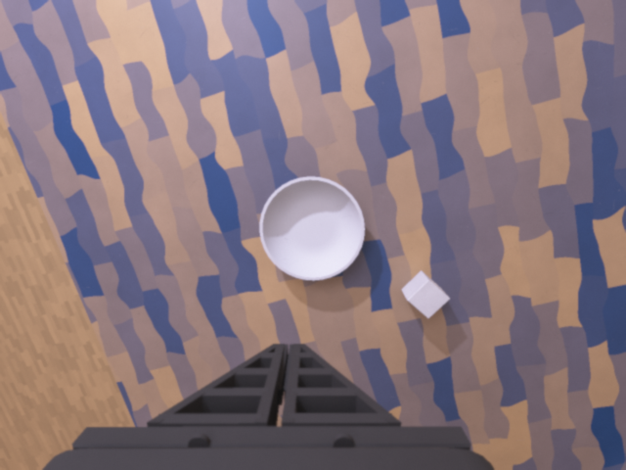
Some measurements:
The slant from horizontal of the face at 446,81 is 0°.
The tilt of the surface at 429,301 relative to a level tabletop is 0°.
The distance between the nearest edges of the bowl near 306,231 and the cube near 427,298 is 7 centimeters.
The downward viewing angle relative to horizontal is 77°.
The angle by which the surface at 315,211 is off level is 0°.
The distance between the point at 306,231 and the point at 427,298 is 14 centimeters.
